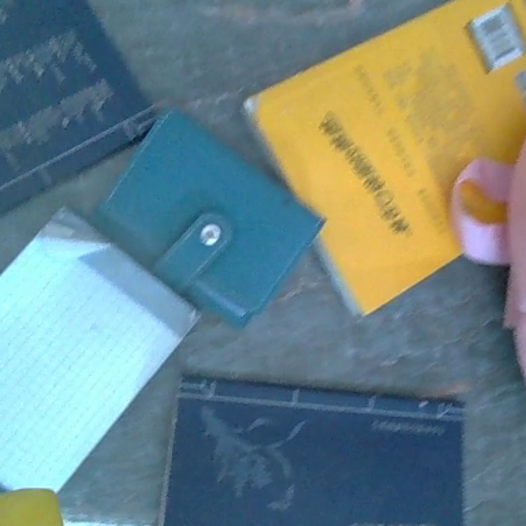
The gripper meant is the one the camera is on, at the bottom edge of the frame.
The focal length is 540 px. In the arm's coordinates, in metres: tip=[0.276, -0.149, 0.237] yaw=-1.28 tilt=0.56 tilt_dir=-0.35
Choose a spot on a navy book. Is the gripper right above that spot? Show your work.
Navy book: at (308, 503)
Going straight down, the gripper lands at: (185, 364)
Error right in the picture ≈ 0.064 m
Error up in the picture ≈ -0.082 m
Picture right, in the arm's axes = (cos(yaw), sin(yaw)) = (cos(-1.28), sin(-1.28)) = (0.287, -0.958)
Picture up, in the arm's axes = (-sin(yaw), cos(yaw)) = (0.958, 0.287)
Move = error right × picture right + error up × picture up = 0.064 × (0.287, -0.958) + (-0.082) × (0.958, 0.287) = (-0.060, -0.085) m
New position = tip + move = (0.276, -0.149) + (-0.060, -0.085) = (0.216, -0.234) m
Distance to move = √((-0.060)² + (-0.085)²) = 0.104 m
Lined up (within 0.02 m)? 0.104 ≥ 0.02, so no
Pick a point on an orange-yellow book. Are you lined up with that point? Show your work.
Orange-yellow book: at (407, 140)
Going straight down, the gripper lands at: (185, 364)
Error right in the picture ≈ 0.135 m
Error up in the picture ≈ 0.133 m
Picture right, in the arm's axes = (cos(yaw), sin(yaw)) = (cos(-1.28), sin(-1.28)) = (0.287, -0.958)
Picture up, in the arm's axes = (-sin(yaw), cos(yaw)) = (0.958, 0.287)
Move = error right × picture right + error up × picture up = 0.135 × (0.287, -0.958) + 0.133 × (0.958, 0.287) = (0.166, -0.091) m
New position = tip + move = (0.276, -0.149) + (0.166, -0.091) = (0.442, -0.240) m
Distance to move = √(0.166² + (-0.091)²) = 0.189 m
Lined up (within 0.02 m)? 0.189 ≥ 0.02, so no
